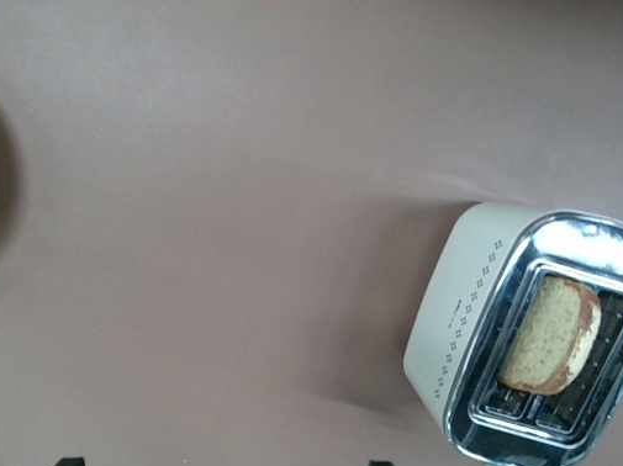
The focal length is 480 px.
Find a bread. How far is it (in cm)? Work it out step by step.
Location: (554, 338)
Edges: (532, 392), (578, 283)
Span in pixels = √((578 − 532)² + (392 − 283)²) = 118 px
Physical span ≈ 10.3 cm
Depth = focal length × physical span / span in pixels = 480 × 10.3 / 118 = 41.9 cm
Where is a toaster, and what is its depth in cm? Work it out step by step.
Location: (502, 247)
Edges: (476, 458), (582, 212)
Span in pixels = √((582 − 476)² + (458 − 212)²) = 268 px
Physical span ≈ 24.6 cm
Depth = focal length × physical span / span in pixels = 480 × 24.6 / 268 = 44.1 cm
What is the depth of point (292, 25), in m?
0.530
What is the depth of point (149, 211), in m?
0.586
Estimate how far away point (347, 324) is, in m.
0.614
